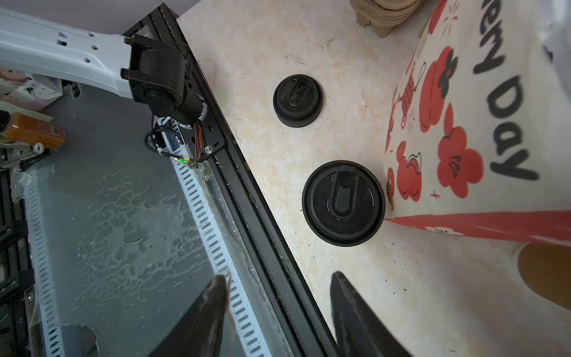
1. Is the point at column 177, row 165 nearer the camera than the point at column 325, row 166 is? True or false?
false
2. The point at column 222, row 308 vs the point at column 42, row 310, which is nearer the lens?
the point at column 222, row 308
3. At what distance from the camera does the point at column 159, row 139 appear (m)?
approx. 0.427 metres
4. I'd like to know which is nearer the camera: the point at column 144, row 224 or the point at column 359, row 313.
the point at column 359, row 313
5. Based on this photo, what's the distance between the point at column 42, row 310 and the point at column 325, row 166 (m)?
approx. 0.618 metres
